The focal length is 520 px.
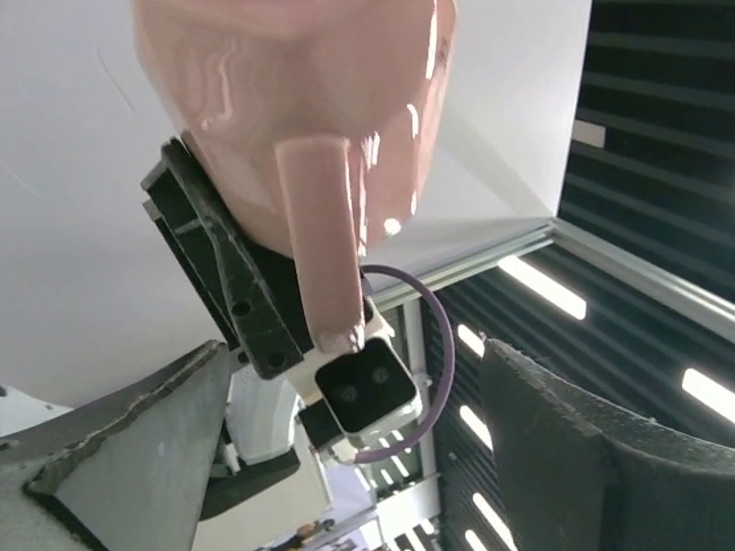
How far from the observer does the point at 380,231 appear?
18.3cm

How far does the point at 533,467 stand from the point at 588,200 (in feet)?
8.69

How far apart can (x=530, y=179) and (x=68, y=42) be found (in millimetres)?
652

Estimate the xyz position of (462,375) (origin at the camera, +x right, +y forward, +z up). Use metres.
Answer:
(0.768, 4.229, -0.818)

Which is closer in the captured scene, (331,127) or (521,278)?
(331,127)

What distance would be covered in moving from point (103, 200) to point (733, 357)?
2.32m

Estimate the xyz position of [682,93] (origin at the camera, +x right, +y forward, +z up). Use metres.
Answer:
(1.061, 1.763, 0.614)

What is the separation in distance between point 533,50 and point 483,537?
4.29m

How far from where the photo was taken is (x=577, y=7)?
0.70 meters

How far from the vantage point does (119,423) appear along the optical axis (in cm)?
8.3

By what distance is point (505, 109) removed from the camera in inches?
28.93

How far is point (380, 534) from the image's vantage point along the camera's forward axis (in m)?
4.10

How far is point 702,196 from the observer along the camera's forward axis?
1.96 m

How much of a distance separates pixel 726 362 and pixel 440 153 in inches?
77.95

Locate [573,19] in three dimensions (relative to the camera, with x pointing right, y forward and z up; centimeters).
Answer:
(27.7, 70.4, 34.5)

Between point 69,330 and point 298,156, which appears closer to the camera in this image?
point 298,156

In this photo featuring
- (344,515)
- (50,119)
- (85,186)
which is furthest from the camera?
(344,515)

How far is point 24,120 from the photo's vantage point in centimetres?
51.7

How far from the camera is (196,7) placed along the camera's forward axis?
9.1 cm

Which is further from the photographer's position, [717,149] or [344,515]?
[344,515]

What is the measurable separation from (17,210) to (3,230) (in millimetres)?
29

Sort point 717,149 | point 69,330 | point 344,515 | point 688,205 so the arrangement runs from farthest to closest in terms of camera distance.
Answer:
1. point 344,515
2. point 688,205
3. point 717,149
4. point 69,330

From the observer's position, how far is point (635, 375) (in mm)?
2564
